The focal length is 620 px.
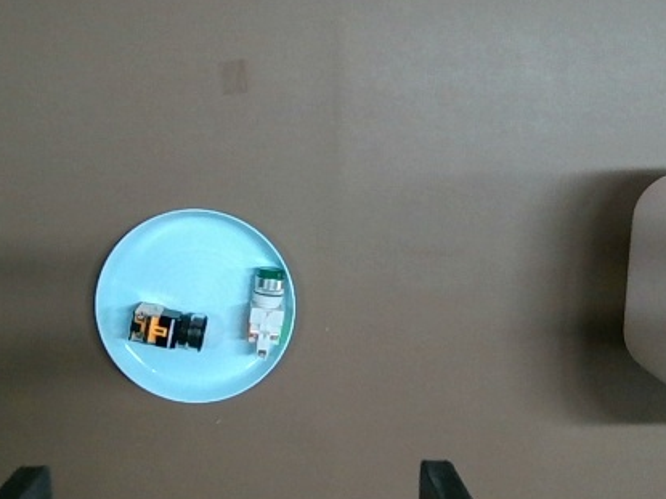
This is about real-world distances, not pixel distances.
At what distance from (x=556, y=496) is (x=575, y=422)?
0.08 metres

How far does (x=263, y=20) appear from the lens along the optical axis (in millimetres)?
555

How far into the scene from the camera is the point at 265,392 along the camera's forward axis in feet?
2.00

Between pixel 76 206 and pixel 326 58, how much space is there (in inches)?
10.57

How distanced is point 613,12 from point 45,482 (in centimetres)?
62.1

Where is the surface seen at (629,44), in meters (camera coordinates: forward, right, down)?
(0.599, 0.275, -0.192)

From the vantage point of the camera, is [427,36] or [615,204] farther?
[615,204]

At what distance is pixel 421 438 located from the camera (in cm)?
63.5

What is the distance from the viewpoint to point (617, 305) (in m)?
0.64

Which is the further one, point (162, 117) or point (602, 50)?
point (602, 50)

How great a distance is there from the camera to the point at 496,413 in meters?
0.64

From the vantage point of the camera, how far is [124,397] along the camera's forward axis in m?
0.59

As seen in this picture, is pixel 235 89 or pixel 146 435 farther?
pixel 146 435

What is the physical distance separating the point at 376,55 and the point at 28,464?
0.52 m

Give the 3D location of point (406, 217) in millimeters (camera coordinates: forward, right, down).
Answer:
(599, 68, -31)

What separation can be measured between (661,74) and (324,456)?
1.603 feet

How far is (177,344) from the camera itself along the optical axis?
0.57 metres

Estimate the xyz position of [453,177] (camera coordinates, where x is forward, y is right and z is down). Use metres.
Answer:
(0.598, 0.112, -0.068)

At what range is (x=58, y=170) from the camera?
0.55 m

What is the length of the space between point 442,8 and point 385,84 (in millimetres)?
84

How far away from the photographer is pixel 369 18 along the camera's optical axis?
0.57 meters
